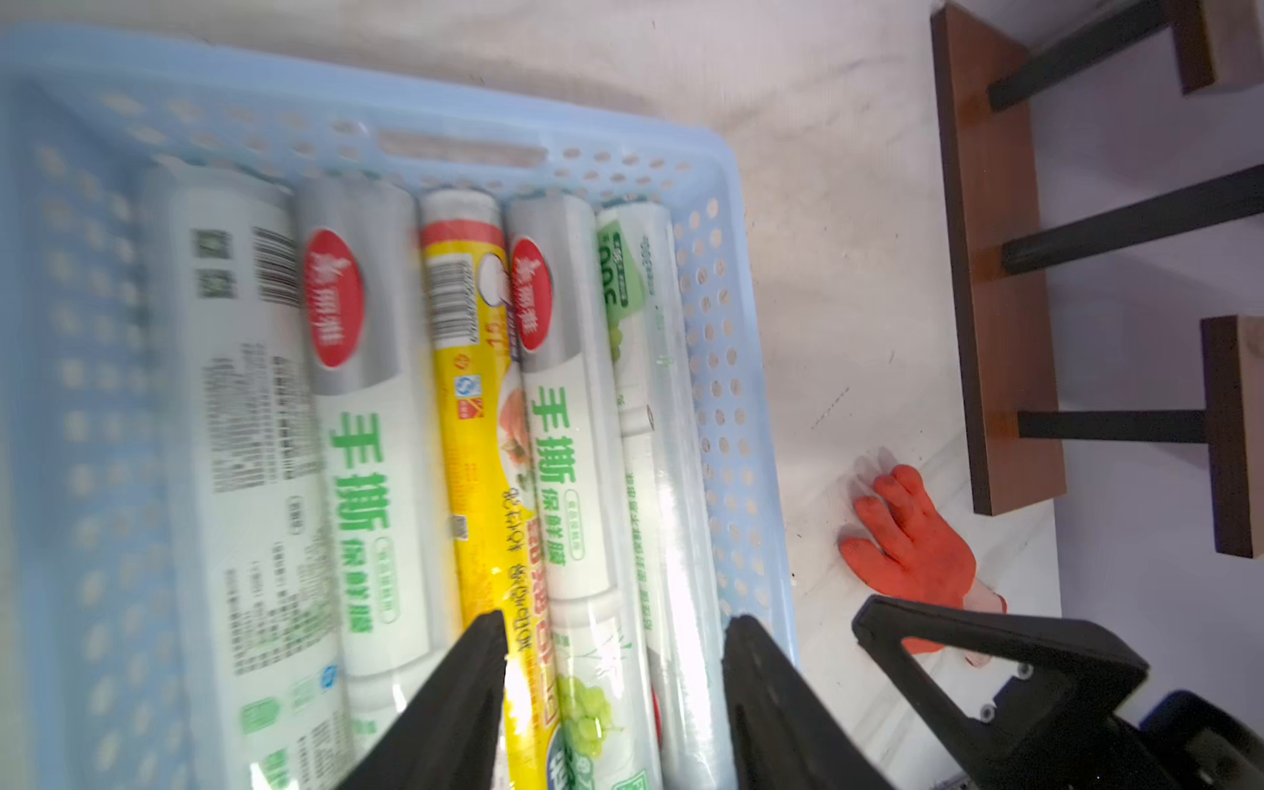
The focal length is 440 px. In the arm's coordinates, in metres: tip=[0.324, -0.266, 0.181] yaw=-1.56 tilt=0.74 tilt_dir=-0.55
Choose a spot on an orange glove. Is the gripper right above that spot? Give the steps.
Orange glove: pixel (916, 541)
Where the gripper would land: (508, 541)
Offset right in the image ≈ 0.339 m
Offset up in the image ≈ -0.030 m
Image right, in the arm's axes = (cos(yaw), sin(yaw)) = (cos(-1.56), sin(-1.56)) = (0.011, -1.000)
Image up, in the arm's axes = (-sin(yaw), cos(yaw)) = (1.000, 0.011)
Move = offset right · image right + offset up · image up = 0.339 · (0.011, -1.000) + (-0.030) · (1.000, 0.011) = (-0.026, -0.339) m
New position = tip + move = (0.324, -0.266) + (-0.026, -0.339) = (0.298, -0.605) m
Length of the move = √((-0.026)² + (-0.339)²) = 0.340 m
Lined up (within 0.02 m)? 0.340 ≥ 0.02, so no
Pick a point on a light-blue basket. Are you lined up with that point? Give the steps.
Light-blue basket: pixel (409, 110)
Where the gripper would land: (508, 541)
Offset right in the image ≈ -0.050 m
Offset up in the image ≈ 0.151 m
Image right, in the arm's axes = (cos(yaw), sin(yaw)) = (cos(-1.56), sin(-1.56)) = (0.011, -1.000)
Image up, in the arm's axes = (-sin(yaw), cos(yaw)) = (1.000, 0.011)
Move = offset right · image right + offset up · image up = -0.050 · (0.011, -1.000) + 0.151 · (1.000, 0.011) = (0.150, 0.052) m
New position = tip + move = (0.324, -0.266) + (0.150, 0.052) = (0.474, -0.214) m
Length of the move = √(0.150² + 0.052²) = 0.159 m
Lined up (within 0.02 m)? 0.159 ≥ 0.02, so no
